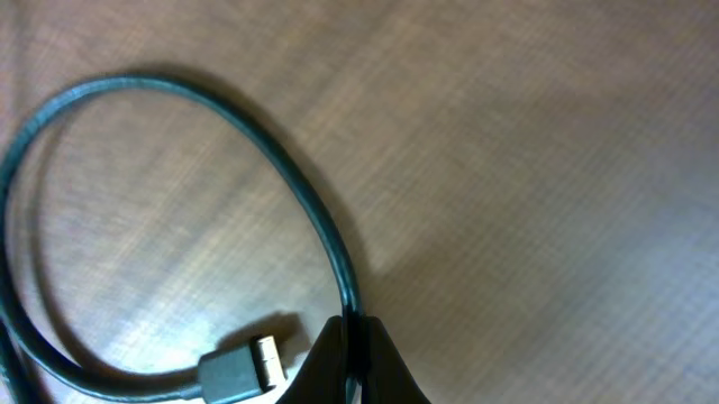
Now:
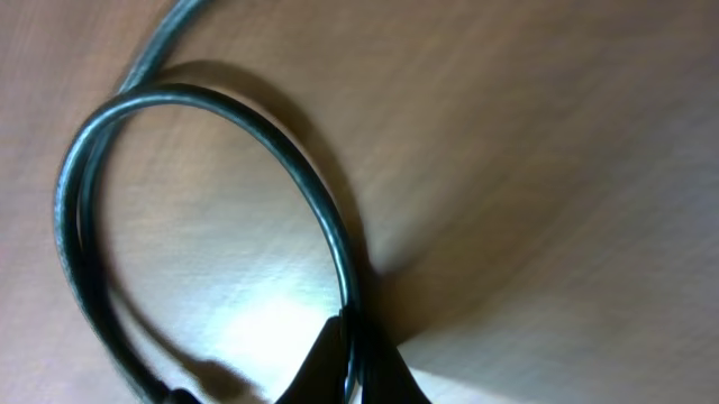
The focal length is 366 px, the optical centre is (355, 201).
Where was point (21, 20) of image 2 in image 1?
out of view
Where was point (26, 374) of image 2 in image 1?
out of view
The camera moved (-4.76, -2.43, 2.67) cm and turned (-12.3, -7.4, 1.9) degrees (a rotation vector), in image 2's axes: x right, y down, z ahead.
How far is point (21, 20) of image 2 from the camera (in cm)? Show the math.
Same point in image 1: out of view, so can't triangulate
Depth ≈ 12.3 cm
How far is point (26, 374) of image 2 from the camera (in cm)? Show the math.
Same point in image 1: out of view, so can't triangulate
Depth ≈ 16.2 cm
